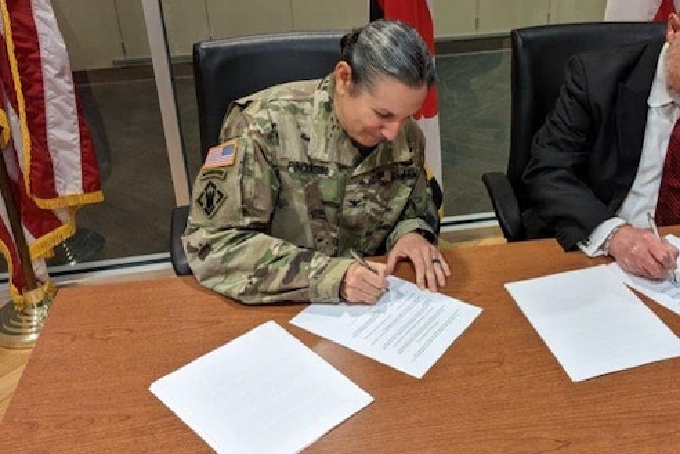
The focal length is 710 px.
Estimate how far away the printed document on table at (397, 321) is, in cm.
122.4
